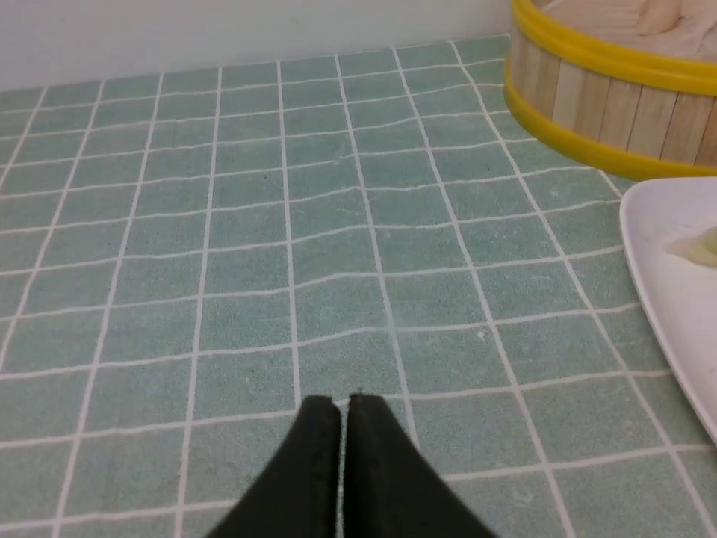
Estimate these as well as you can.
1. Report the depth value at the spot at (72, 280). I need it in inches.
14in
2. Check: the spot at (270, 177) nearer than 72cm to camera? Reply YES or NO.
YES
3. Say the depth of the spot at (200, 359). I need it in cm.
31cm
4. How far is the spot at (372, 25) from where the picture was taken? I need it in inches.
22in
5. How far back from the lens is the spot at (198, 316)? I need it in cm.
34cm
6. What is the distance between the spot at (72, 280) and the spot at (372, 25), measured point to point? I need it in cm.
33cm
